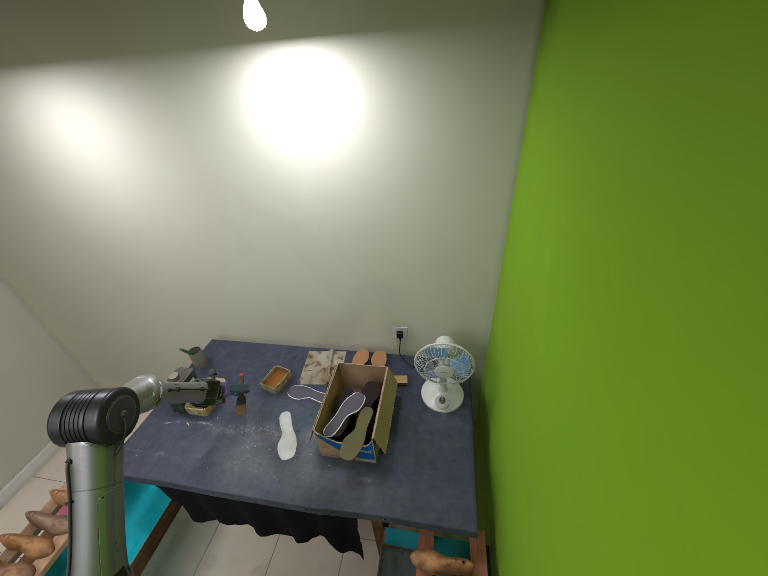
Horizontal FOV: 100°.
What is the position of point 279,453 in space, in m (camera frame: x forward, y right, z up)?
(1.433, -0.461, -0.729)

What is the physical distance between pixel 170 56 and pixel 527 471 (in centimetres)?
180.5

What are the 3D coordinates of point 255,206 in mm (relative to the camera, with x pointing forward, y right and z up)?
(1484, -587, 372)

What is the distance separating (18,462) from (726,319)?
3.65m

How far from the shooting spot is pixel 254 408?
163.9 centimetres

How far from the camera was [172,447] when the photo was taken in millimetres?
1499

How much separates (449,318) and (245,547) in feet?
5.89

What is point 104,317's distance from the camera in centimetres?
217.9

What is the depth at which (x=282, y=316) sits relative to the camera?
6.161ft

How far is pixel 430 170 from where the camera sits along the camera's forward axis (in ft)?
4.13

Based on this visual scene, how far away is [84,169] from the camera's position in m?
1.52

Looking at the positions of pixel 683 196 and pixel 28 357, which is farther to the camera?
pixel 28 357

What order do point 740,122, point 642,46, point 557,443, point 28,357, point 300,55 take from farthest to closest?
point 28,357 → point 300,55 → point 557,443 → point 642,46 → point 740,122

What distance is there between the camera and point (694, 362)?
12.85 inches

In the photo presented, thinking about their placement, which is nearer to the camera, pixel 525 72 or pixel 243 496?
pixel 525 72

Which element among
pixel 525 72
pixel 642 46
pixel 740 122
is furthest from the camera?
pixel 525 72

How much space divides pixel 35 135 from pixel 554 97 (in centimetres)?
210.9

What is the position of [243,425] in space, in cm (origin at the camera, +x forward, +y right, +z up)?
(156.5, -67.7, -66.2)

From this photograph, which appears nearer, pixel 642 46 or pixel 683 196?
pixel 683 196

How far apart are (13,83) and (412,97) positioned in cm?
165.0

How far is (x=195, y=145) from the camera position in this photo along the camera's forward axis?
1362mm

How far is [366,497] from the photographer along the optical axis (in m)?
1.27

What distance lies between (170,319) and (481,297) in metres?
1.90
